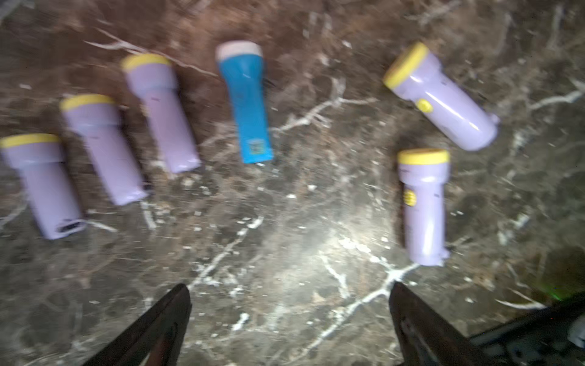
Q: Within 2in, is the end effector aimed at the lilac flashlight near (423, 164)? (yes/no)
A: No.
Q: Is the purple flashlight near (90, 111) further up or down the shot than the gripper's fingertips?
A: Up.
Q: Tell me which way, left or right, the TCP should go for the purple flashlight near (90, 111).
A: left
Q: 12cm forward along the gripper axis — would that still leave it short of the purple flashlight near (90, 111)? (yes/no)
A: Yes.
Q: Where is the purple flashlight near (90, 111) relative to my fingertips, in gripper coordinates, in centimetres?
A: left by 21.7, then up by 4.7, then forward by 17.0
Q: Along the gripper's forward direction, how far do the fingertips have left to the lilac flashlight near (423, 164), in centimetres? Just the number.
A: 13.2
